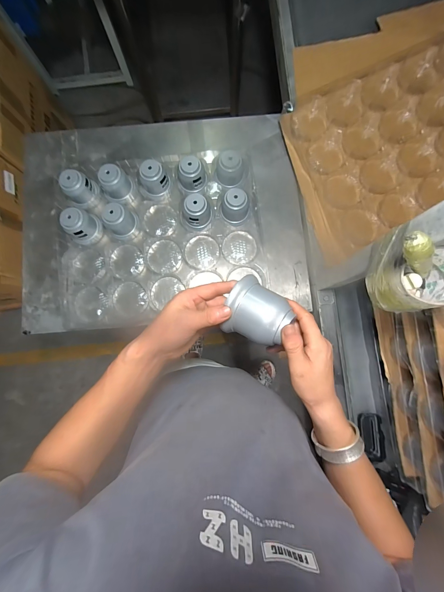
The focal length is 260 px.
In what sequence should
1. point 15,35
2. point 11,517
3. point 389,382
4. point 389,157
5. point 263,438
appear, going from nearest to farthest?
point 11,517
point 263,438
point 389,382
point 389,157
point 15,35

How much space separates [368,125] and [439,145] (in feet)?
0.63

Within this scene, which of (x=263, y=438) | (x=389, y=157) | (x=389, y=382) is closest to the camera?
(x=263, y=438)

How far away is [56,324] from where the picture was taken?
2.330 ft

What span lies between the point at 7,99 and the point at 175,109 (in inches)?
33.50

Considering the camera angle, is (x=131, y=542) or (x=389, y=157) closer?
(x=131, y=542)

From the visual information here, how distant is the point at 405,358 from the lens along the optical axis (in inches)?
19.94

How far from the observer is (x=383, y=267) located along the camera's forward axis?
360mm

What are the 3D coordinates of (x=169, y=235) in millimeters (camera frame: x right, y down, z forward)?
(-149, -174, 734)

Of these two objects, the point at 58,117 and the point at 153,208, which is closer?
the point at 153,208

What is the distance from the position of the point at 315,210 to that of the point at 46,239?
0.78 meters

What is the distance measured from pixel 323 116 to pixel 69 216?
0.75 m

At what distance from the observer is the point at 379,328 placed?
59.3cm

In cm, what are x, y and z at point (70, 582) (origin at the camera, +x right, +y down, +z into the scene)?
(-9.7, 18.4, 16.5)

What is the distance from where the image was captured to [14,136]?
3.507 feet

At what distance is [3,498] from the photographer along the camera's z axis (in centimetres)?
25.0

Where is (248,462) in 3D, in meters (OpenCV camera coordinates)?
(0.029, 0.177, 0.274)

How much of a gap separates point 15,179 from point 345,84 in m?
1.25

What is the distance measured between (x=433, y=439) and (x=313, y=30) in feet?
3.98

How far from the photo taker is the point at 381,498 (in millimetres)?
332

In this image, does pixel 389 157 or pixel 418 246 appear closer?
pixel 418 246

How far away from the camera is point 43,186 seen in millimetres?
768

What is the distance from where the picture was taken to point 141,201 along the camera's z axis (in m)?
0.76
